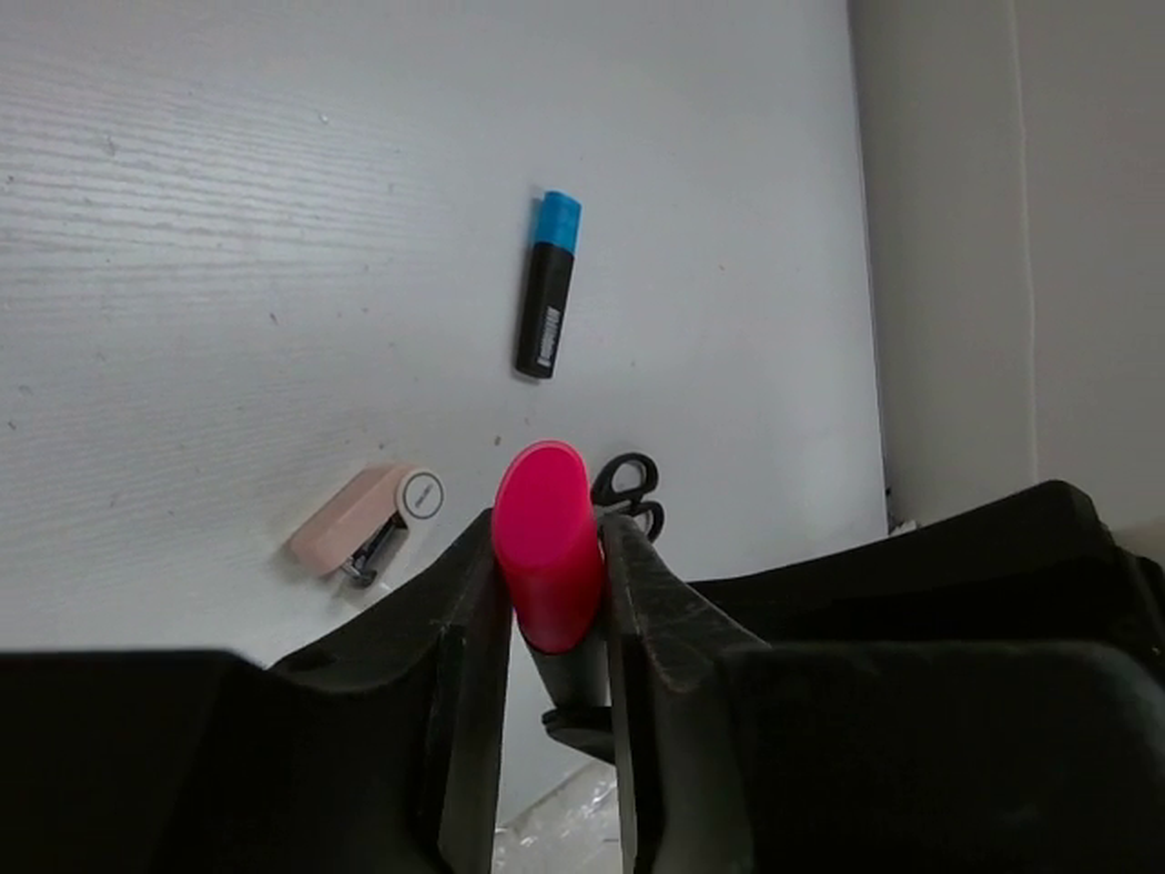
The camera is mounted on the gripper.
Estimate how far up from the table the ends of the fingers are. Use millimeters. 188 mm.
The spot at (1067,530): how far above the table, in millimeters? 268 mm.
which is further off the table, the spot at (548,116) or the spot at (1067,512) The spot at (1067,512).
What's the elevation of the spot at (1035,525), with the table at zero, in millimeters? 262 mm.
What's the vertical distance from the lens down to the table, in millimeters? 293 mm.
